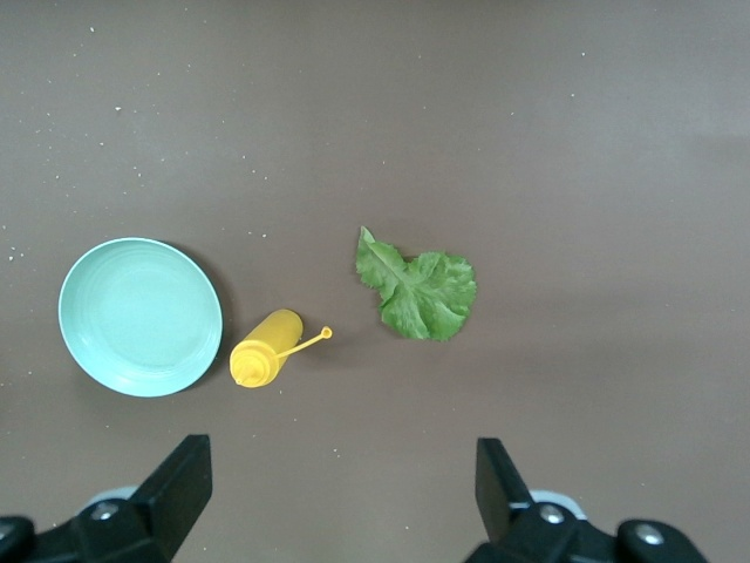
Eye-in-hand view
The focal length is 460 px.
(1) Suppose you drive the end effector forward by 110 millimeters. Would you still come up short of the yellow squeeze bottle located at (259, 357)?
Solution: yep
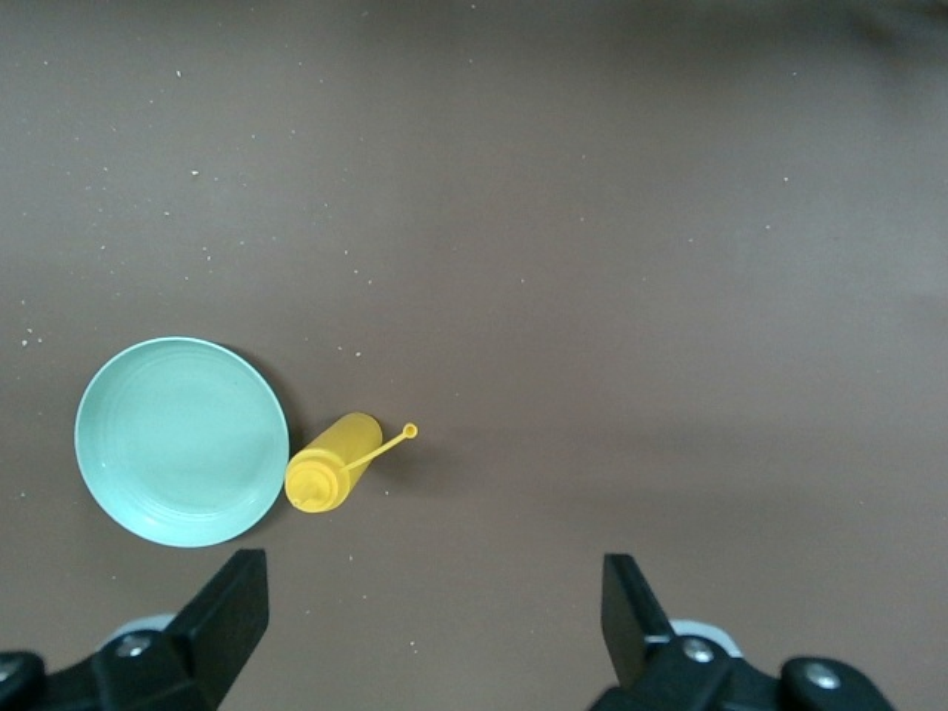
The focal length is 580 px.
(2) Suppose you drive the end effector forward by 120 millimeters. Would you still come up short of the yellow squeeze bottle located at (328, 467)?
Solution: yep
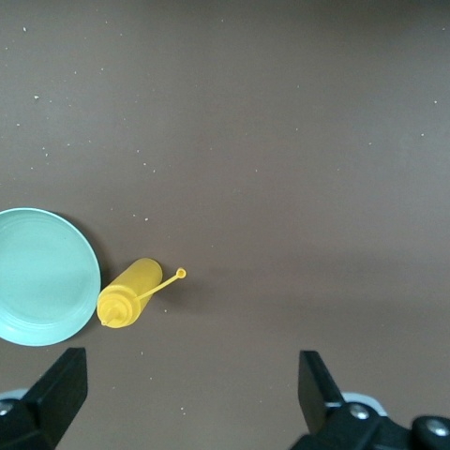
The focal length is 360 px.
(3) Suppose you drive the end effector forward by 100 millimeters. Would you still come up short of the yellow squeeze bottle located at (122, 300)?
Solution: yep
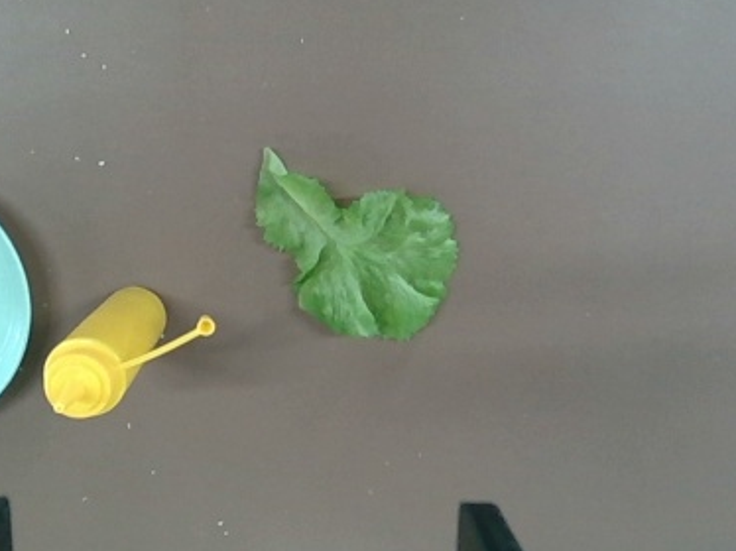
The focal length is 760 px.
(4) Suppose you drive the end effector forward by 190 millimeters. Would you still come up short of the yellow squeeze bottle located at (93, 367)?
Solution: yep
